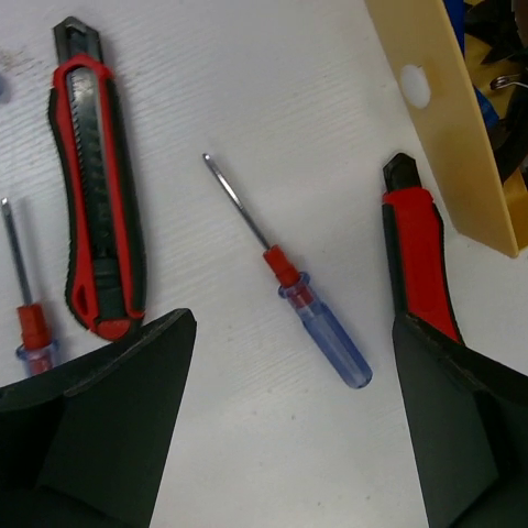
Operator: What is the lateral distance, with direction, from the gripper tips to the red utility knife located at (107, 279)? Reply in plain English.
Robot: The left/right gap between the gripper fingers and the red utility knife located at (107, 279) measures 0.098 metres to the left.
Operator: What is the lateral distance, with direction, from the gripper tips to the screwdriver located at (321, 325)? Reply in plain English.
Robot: The left/right gap between the gripper fingers and the screwdriver located at (321, 325) measures 0.012 metres to the right.
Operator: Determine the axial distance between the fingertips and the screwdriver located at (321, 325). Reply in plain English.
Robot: Counting only the direction the gripper points, the screwdriver located at (321, 325) is ahead of the jaw tips by 0.052 metres.
